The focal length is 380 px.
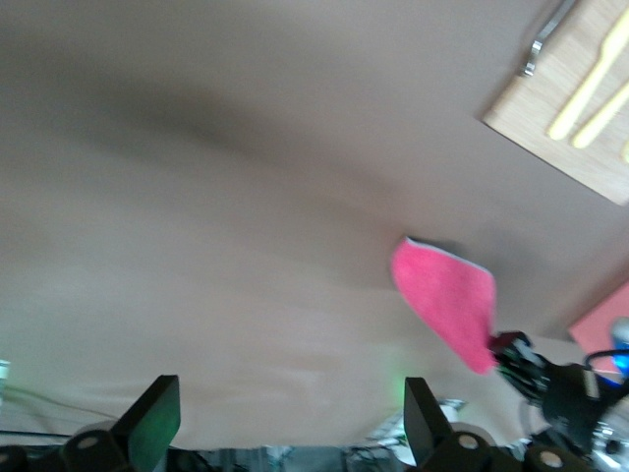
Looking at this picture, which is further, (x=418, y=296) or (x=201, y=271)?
(x=418, y=296)

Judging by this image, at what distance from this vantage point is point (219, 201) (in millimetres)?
444

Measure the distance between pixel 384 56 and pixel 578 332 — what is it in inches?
34.02

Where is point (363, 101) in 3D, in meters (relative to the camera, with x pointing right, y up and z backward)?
(0.049, 0.148, -0.405)

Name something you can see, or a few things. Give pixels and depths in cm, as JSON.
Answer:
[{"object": "cloth", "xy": [444, 300], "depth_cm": 60.2}]

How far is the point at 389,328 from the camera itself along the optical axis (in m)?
0.71

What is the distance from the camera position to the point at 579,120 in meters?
0.48

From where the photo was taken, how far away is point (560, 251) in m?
0.68

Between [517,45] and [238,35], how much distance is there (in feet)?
0.96

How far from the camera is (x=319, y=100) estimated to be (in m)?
0.39

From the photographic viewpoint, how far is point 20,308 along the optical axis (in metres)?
0.48

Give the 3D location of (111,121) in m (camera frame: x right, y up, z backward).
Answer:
(-0.196, 0.113, -0.359)

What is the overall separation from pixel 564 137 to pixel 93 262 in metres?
0.61

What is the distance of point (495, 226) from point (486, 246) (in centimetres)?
4.1

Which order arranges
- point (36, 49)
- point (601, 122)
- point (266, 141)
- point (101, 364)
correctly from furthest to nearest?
1. point (101, 364)
2. point (601, 122)
3. point (266, 141)
4. point (36, 49)

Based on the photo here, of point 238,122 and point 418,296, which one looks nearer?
point 238,122

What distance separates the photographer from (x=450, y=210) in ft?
1.78

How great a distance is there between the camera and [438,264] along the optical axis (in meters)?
0.59
